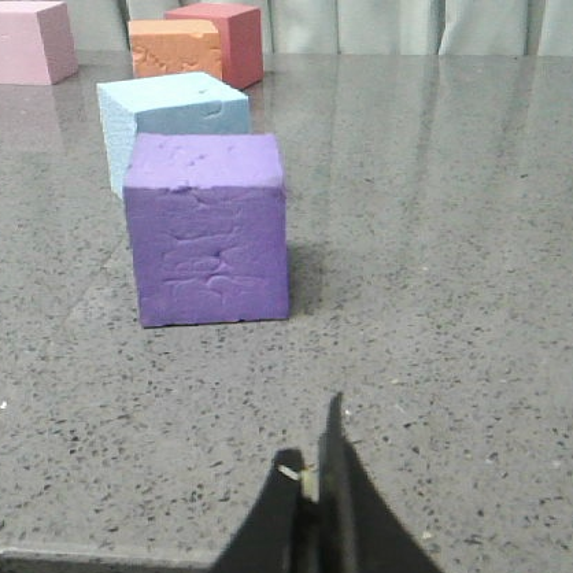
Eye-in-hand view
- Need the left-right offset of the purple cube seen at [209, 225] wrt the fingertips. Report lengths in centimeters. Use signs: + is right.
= -3.9
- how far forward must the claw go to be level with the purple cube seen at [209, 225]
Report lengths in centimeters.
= 14.7
